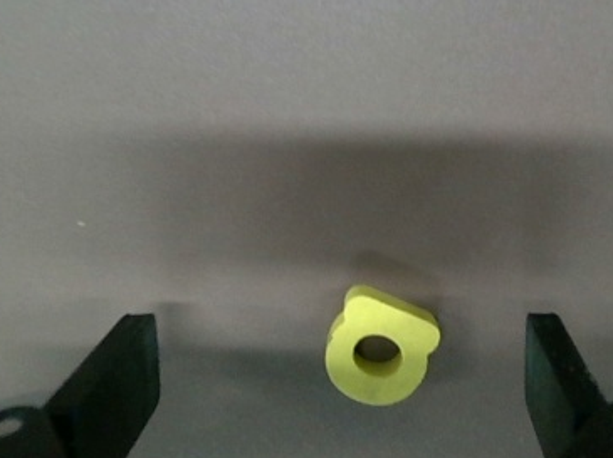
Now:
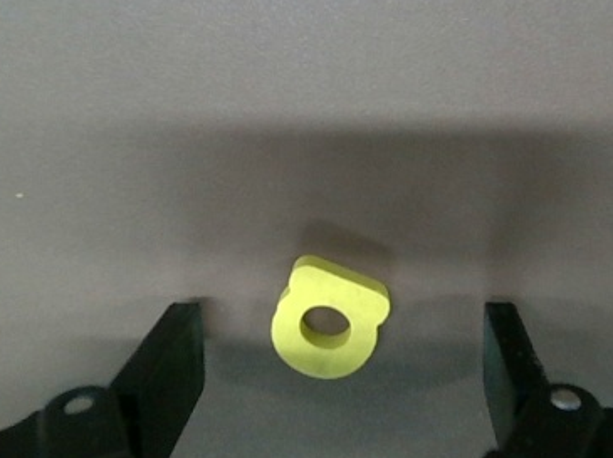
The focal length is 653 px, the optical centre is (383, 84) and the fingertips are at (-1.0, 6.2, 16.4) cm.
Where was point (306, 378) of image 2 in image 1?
[358, 404]
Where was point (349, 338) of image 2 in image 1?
[400, 366]
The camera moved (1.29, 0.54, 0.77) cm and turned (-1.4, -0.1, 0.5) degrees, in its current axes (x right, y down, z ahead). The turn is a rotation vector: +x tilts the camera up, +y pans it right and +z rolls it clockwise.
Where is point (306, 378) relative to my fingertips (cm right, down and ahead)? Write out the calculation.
Same point in image 1: (358, 404)
Lens distortion: small
Without the rotation = (358, 404) rotated by (1.4, 0.1, -0.5) degrees = (362, 385)
Disparity in x = 362 - 306 = 56 px
Pixels from centre = 362 - 383 = -21 px
Depth = (focal length × move right - pixels from centre × move ahead) / disparity = (653 × 1.29 - (-21) × 0.77) / 56 = (842.37 - (-16.17)) / 56 = 858.54 / 56 = 15.3 cm
Right of the camera = (x - centre x) × depth / focal length = (306 - 383) × 15.3 / 653 = -1.8 cm
Down from the camera = (y - centre y) × depth / focal length = (378 - 84) × 15.3 / 653 = 6.9 cm
From the fingertips = (right, down, depth) - fingertips = (-1.8, 6.9, 15.3) - (-1.0, 6.2, 16.4) = (-0.8, 0.7, -1.1) cm
Between the fingers? yes
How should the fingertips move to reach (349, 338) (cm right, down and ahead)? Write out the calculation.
Same point in image 1: (400, 366)
Lens distortion: small
Without the rotation = (400, 366) rotated by (1.4, 0.1, -0.5) degrees = (403, 347)
Disparity in x = 403 - 349 = 54 px
Pixels from centre = 403 - 383 = 20 px
Depth = (focal length × move right - pixels from centre × move ahead) / disparity = (653 × 1.29 - 20 × 0.77) / 54 = (842.37 - 15.4) / 54 = 826.97 / 54 = 15.3 cm
Right of the camera = (x - centre x) × depth / focal length = (349 - 383) × 15.3 / 653 = -0.8 cm
Down from the camera = (y - centre y) × depth / focal length = (338 - 84) × 15.3 / 653 = 6.0 cm
From the fingertips = (right, down, depth) - fingertips = (-0.8, 6.0, 15.3) - (-1.0, 6.2, 16.4) = (0.2, -0.2, -1.1) cm
Between the fingers? yes
